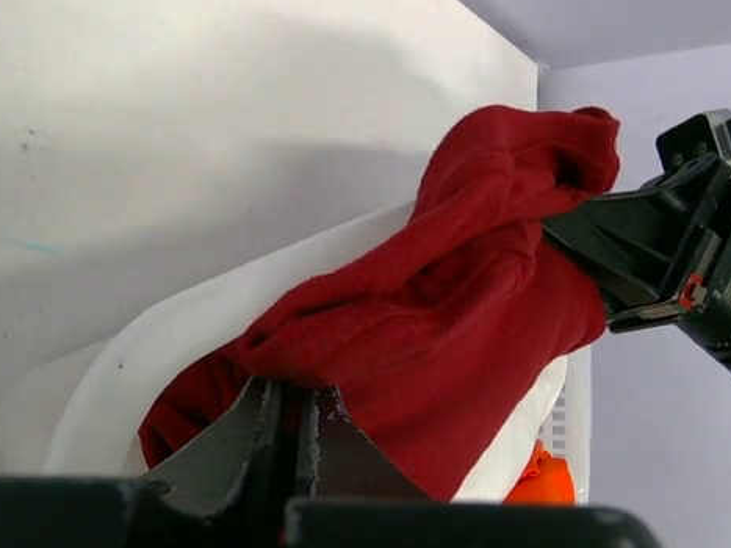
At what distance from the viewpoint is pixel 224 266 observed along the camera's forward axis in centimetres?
26.4

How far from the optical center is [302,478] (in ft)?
0.260

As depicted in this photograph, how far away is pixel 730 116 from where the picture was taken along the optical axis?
1.304 ft

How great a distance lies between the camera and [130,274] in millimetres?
223

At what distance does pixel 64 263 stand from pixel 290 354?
0.117m

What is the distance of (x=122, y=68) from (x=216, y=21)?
5.6 centimetres

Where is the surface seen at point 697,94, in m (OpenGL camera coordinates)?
(0.326, 0.176, -0.632)

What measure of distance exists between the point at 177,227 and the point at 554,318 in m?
0.166

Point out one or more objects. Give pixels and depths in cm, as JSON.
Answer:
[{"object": "cloth", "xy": [453, 301], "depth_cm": 16.2}]

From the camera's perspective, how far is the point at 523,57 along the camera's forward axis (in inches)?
23.35

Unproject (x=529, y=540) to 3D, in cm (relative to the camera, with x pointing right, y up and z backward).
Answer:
(0.9, -1.4, -3.2)

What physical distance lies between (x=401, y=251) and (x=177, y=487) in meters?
0.087

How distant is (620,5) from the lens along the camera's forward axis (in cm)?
50.8

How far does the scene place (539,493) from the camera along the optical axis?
35.3cm

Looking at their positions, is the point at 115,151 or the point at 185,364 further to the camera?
the point at 115,151

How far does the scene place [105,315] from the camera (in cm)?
21.4

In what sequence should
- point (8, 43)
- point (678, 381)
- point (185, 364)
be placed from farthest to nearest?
point (678, 381) → point (8, 43) → point (185, 364)

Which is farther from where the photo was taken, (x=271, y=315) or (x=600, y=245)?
(x=600, y=245)
